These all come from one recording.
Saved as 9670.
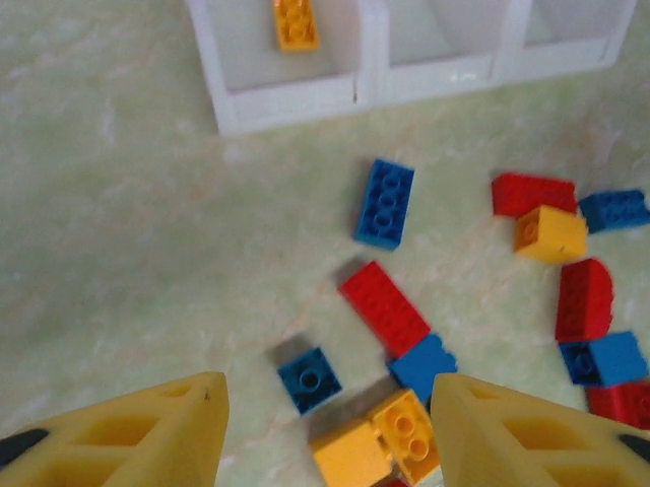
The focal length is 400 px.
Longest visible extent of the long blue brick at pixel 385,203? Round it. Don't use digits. seven centimetres
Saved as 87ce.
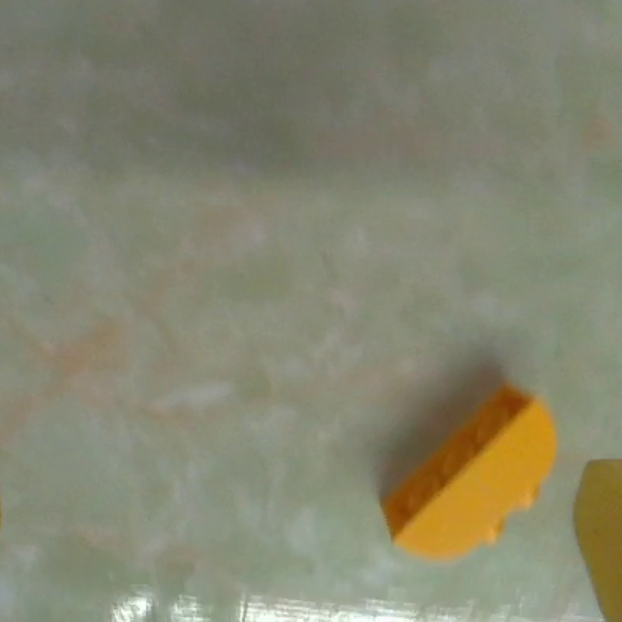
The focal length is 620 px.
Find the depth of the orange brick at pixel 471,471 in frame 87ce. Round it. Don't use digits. nineteen centimetres
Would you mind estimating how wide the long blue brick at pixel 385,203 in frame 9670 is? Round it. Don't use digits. four centimetres
